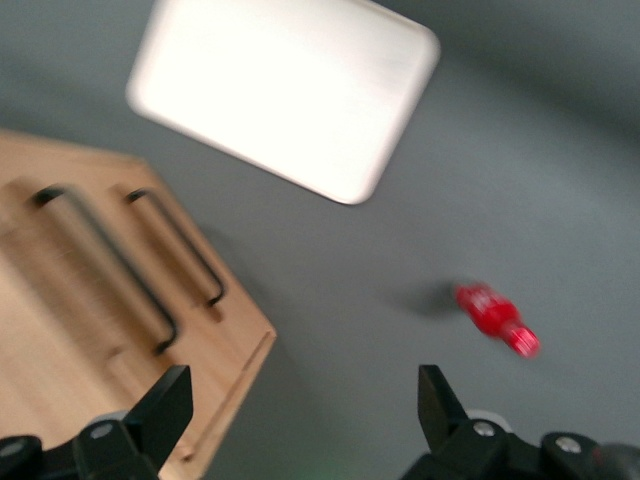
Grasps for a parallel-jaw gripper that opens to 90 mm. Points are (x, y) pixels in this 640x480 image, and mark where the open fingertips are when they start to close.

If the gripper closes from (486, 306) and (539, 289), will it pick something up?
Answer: No

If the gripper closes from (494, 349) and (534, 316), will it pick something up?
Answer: Yes

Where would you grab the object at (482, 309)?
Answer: [[500, 353], [525, 311]]

